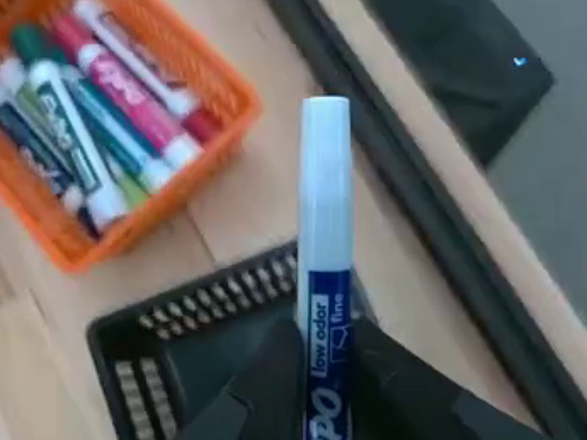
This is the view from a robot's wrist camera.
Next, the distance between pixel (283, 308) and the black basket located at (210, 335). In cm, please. 3.8 cm
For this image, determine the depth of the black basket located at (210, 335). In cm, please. 26.5 cm
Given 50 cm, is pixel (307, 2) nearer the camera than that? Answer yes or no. yes
